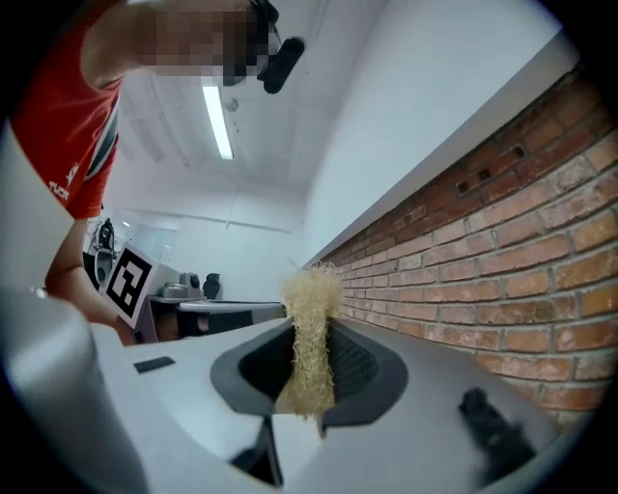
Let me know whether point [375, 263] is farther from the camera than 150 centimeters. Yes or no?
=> No
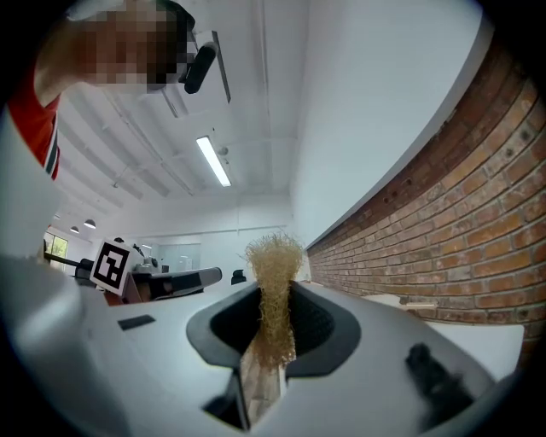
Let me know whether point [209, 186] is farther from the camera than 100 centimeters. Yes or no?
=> Yes
